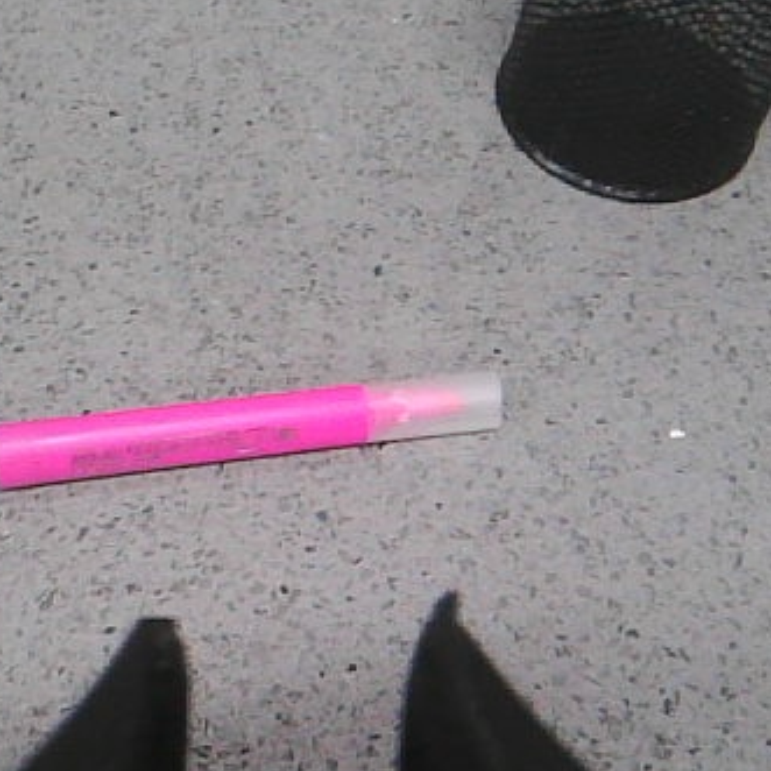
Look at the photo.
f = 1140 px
approach-axis distance from the fingertips to the pen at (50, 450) (cm): 15.4
the pen sideways correction (cm; use signs: + is right): -5.8
